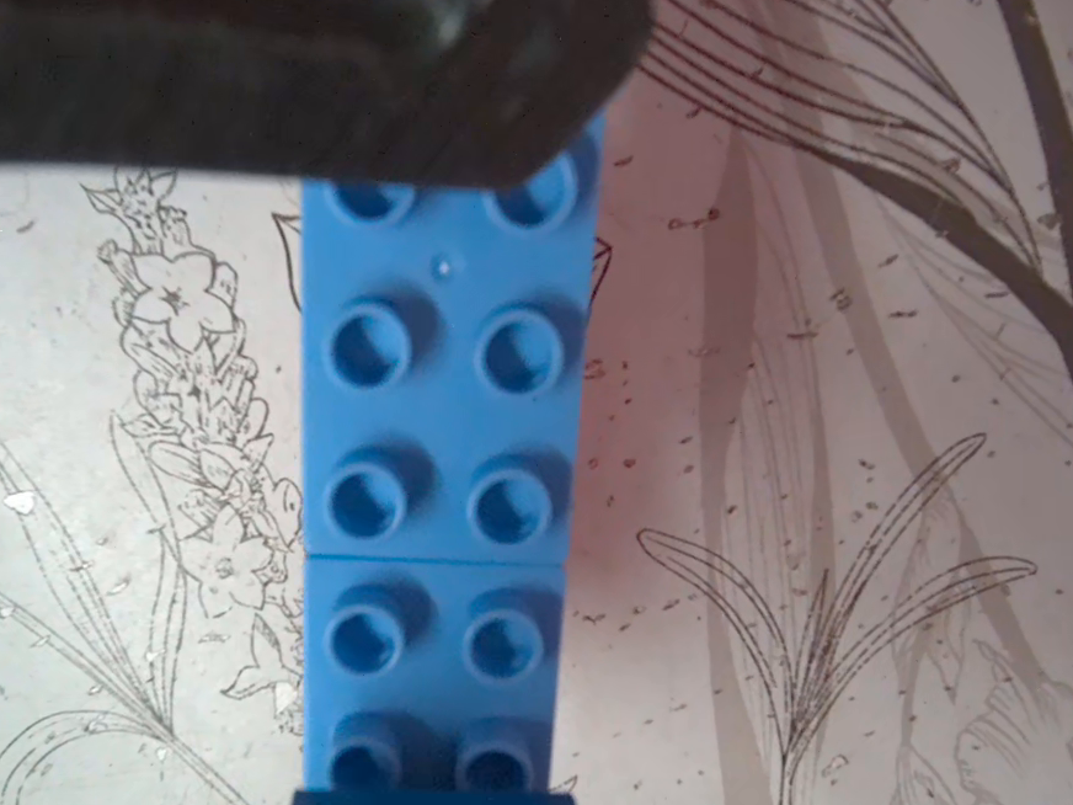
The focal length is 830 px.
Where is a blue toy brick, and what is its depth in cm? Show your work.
Location: (431, 643)
Endpoints: (307, 672), (556, 678)
Span in pixels = √((556 − 307)² + (678 − 672)²) = 249 px
Real span ≈ 3.0 cm
Depth = focal length × real span / span in pixels = 830 × 3.0 / 249 = 10.0 cm
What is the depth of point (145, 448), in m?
0.175
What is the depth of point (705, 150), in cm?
15.9
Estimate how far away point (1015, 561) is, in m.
0.178
